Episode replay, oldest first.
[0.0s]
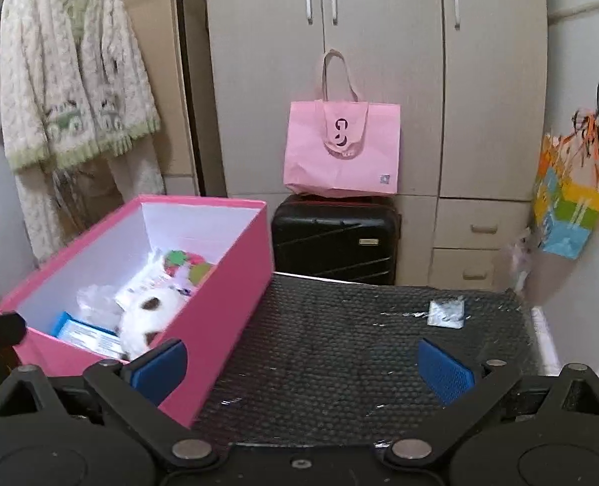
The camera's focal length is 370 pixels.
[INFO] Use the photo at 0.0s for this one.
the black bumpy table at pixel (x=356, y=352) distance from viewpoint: 37cm
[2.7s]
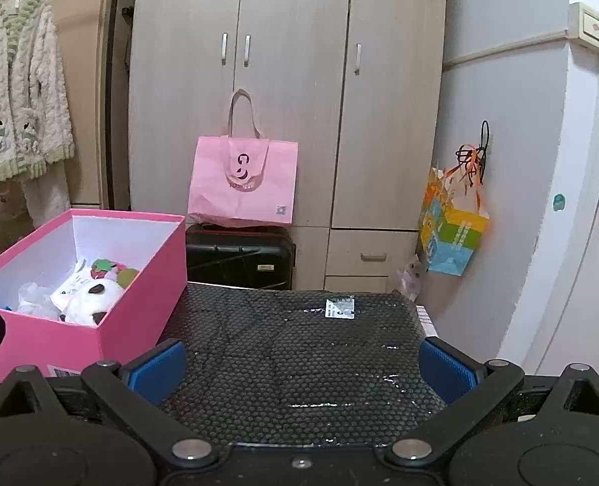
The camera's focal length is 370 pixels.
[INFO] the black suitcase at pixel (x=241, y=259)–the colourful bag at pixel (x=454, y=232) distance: 59cm
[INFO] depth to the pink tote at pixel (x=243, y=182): 109cm
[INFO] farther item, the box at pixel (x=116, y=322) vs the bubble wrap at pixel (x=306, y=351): the bubble wrap
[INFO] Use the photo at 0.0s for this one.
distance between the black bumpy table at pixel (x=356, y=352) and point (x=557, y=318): 83cm
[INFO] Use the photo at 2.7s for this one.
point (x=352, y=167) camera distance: 123cm
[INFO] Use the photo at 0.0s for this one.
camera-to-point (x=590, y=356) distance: 63cm
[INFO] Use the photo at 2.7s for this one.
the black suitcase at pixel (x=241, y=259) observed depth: 106cm
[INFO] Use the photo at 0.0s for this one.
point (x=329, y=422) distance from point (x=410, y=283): 107cm
